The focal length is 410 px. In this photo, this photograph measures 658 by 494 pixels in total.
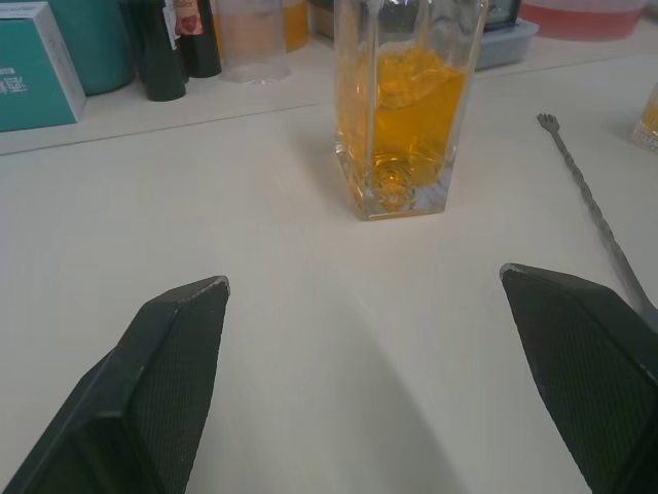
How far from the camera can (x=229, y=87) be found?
1.320ft

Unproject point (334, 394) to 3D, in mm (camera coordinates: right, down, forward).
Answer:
(3, 55, 150)

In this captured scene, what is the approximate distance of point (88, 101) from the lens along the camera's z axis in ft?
1.238

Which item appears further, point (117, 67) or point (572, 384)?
point (117, 67)

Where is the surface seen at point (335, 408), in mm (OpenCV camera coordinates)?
(3, 58, 146)

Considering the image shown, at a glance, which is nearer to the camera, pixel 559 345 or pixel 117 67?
pixel 559 345

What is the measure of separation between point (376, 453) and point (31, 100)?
36.3 centimetres

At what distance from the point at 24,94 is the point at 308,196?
0.820 feet

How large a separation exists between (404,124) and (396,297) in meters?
0.090

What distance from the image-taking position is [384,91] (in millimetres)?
199

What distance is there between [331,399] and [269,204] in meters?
0.135

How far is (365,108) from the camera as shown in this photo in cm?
20.8

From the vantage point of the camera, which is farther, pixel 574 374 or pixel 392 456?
pixel 392 456

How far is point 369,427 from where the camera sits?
0.462 feet

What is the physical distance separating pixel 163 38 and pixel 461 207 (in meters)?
0.291

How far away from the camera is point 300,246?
0.218m

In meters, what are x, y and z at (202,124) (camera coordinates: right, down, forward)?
(-0.105, -0.102, 0.338)

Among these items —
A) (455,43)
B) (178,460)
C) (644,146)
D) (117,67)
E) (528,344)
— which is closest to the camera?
(178,460)

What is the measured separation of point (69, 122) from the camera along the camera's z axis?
0.338 metres

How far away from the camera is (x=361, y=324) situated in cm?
17.6

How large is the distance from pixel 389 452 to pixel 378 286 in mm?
78

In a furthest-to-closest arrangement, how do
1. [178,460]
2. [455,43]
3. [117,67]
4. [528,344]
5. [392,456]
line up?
[117,67], [455,43], [392,456], [528,344], [178,460]

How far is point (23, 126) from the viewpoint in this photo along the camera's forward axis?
12.92 inches
